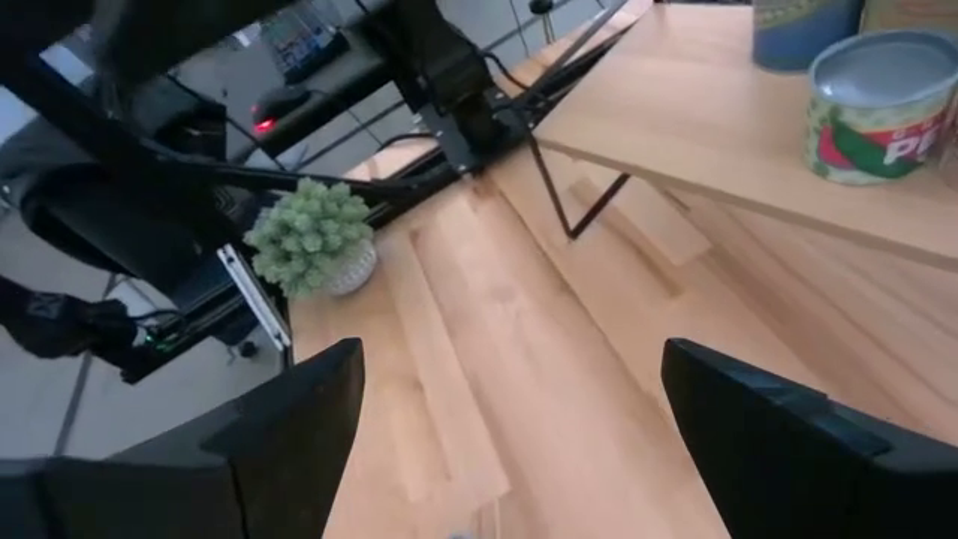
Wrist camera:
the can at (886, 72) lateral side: right
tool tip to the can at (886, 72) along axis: 7.0in
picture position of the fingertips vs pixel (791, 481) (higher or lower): higher
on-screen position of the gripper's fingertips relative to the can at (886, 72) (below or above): below
